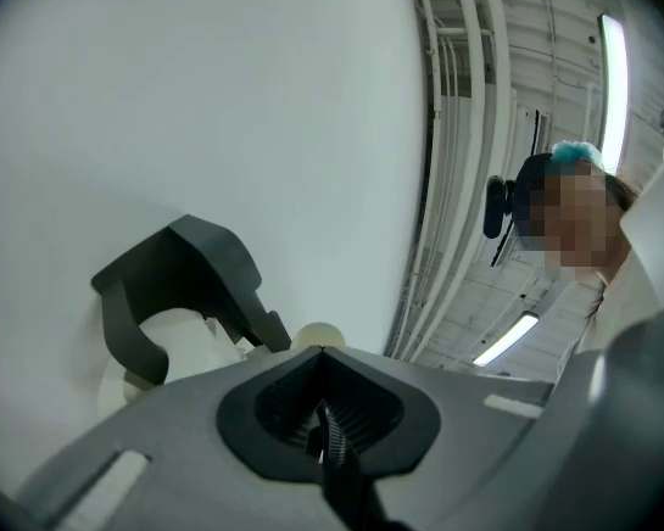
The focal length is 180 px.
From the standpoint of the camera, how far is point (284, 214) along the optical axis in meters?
0.265

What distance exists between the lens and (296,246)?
313 mm

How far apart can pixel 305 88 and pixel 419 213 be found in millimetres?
1729

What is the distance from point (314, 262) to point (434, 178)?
1.307m

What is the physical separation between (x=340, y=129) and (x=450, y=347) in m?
3.793

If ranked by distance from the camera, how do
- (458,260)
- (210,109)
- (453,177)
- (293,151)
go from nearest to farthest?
(210,109)
(293,151)
(453,177)
(458,260)

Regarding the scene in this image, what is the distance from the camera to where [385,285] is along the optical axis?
1153 millimetres

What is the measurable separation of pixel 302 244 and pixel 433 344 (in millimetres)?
3730

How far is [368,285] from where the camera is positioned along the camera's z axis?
0.806m

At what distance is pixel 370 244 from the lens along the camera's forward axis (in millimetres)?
661

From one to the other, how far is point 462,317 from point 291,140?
3.058 metres

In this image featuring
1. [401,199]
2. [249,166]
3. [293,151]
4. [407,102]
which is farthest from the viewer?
[401,199]

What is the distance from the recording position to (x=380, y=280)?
0.988 metres

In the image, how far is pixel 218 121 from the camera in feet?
0.453

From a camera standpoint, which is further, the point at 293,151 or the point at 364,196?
the point at 364,196

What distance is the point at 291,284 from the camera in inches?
13.19

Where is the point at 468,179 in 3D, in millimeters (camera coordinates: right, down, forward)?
(997, -611, 1094)

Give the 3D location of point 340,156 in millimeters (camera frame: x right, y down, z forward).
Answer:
(19, -222, 339)

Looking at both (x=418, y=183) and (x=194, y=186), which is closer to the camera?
(x=194, y=186)

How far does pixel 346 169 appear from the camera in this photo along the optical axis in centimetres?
37.1

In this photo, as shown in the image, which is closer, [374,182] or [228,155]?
[228,155]

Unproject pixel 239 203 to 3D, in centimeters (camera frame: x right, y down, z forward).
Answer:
(-11.0, -7.3, 19.7)

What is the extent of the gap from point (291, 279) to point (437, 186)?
1.539 meters
